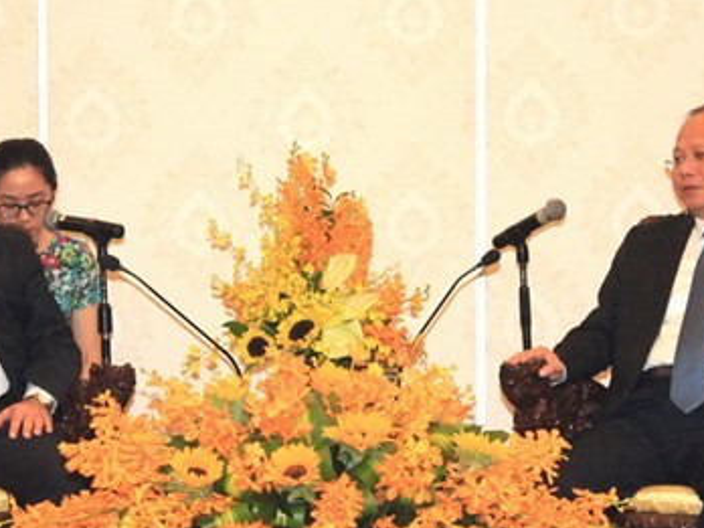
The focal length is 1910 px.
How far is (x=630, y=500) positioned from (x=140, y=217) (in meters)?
2.00

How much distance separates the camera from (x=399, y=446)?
11.7 ft

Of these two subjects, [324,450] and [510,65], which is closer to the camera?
[324,450]

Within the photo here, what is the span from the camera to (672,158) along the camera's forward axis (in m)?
5.64

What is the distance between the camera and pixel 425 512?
138 inches

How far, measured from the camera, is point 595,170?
5.87 metres

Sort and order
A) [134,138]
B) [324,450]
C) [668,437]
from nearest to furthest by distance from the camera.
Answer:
1. [324,450]
2. [668,437]
3. [134,138]

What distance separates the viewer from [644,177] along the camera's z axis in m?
5.86

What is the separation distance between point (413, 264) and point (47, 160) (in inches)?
46.9

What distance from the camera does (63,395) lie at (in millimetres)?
4948

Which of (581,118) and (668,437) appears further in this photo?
(581,118)

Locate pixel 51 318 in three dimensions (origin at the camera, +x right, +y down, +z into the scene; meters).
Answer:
(-0.80, 0.14, 5.07)

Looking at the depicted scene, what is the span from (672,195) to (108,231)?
1956 millimetres

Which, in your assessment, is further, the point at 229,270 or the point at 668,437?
the point at 229,270

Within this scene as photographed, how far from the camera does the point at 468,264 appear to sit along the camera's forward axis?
19.3 feet

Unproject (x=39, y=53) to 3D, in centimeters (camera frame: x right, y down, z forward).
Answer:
(-95, -64, 585)

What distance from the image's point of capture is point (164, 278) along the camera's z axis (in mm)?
5867

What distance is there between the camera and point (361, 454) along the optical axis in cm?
359

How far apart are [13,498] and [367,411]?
131 centimetres

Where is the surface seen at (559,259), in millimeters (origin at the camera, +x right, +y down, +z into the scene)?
(638, -12, 5906)

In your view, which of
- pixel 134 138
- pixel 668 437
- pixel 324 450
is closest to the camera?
pixel 324 450

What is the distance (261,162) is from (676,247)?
4.52 ft

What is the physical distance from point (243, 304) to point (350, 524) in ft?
3.59
